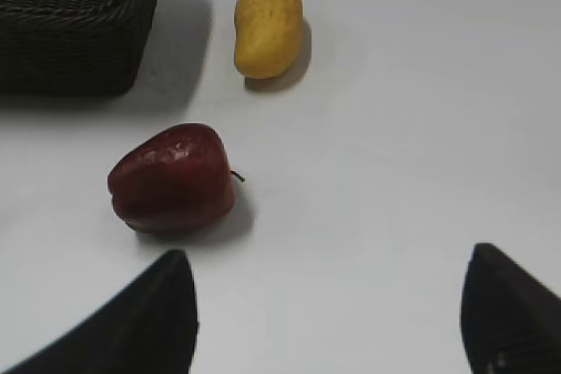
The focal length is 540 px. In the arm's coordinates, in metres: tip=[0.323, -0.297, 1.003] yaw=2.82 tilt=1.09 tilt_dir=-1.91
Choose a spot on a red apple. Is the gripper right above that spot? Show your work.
Red apple: at (172, 180)
Going straight down, the gripper lands: below the image
Error right in the image ≈ -0.089 m
Error up in the image ≈ 0.157 m
Image right, in the arm's axes = (cos(yaw), sin(yaw)) = (cos(2.82), sin(2.82)) = (-0.949, 0.316)
Image up, in the arm's axes = (-sin(yaw), cos(yaw)) = (-0.316, -0.949)
Move = error right × image right + error up × image up = -0.089 × (-0.949, 0.316) + 0.157 × (-0.316, -0.949) = (0.035, -0.177) m
Target = tip + move = (0.323, -0.297) + (0.035, -0.177) = (0.358, -0.474) m
Length of the move = √(0.035² + (-0.177)²) = 0.180 m
Lined up (within 0.02 m)? 0.180 ≥ 0.02, so no
